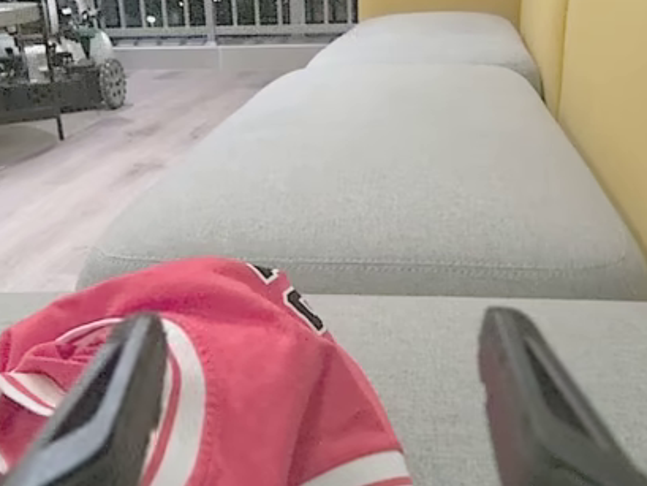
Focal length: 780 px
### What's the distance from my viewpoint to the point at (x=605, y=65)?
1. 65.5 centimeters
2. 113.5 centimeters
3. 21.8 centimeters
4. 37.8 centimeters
2

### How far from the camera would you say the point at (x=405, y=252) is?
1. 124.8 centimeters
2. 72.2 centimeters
2

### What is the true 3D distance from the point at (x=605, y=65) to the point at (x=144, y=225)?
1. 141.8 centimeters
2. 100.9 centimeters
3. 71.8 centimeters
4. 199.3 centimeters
3

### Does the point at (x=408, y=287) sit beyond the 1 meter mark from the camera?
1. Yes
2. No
2

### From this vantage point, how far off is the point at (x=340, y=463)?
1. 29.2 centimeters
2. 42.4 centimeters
1

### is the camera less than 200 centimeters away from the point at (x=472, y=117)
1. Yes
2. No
1

